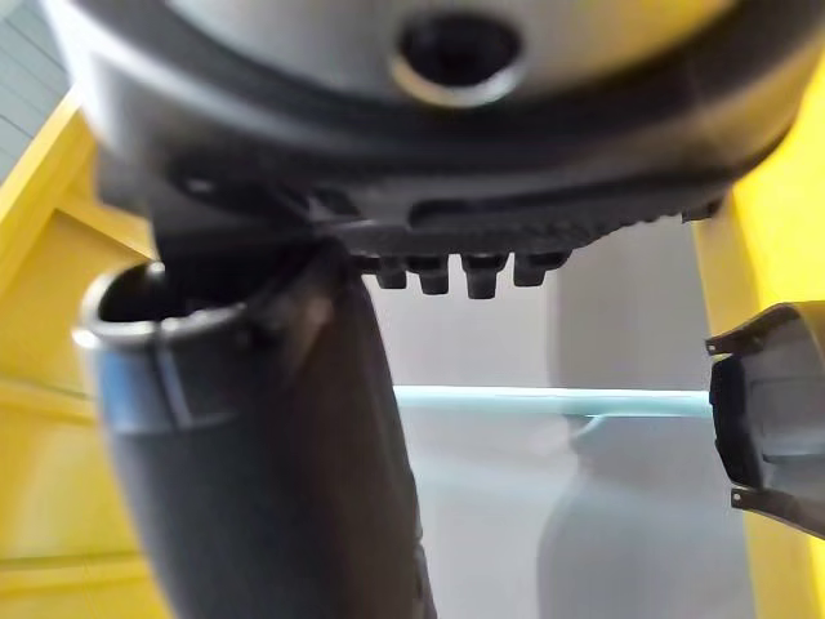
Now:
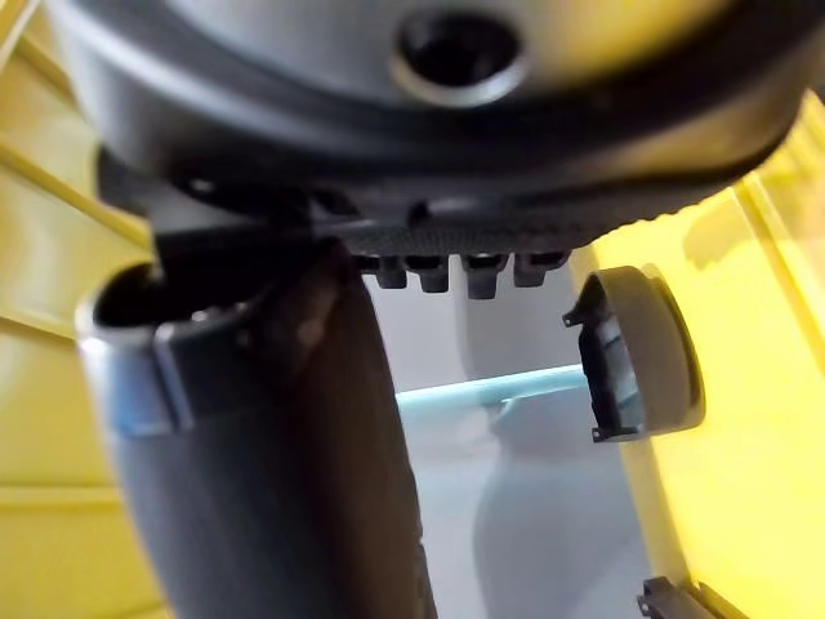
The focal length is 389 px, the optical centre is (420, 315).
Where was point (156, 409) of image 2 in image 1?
moved
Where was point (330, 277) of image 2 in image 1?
on the gripper
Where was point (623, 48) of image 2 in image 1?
moved
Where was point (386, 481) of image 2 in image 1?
on the gripper
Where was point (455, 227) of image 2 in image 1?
on the gripper
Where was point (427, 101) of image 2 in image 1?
moved
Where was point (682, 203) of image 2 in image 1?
on the gripper
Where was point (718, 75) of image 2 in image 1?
on the gripper
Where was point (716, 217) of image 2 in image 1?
out of view
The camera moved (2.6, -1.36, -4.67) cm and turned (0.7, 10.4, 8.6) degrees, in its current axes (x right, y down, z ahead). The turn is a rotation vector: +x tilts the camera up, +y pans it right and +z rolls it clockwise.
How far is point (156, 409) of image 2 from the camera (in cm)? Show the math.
Same point in image 1: it moved, so can't triangulate
Depth ≈ 4.7 cm
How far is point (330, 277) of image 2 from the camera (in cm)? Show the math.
Same point in image 1: it moves with the camera, so can't triangulate
Depth ≈ 6.4 cm
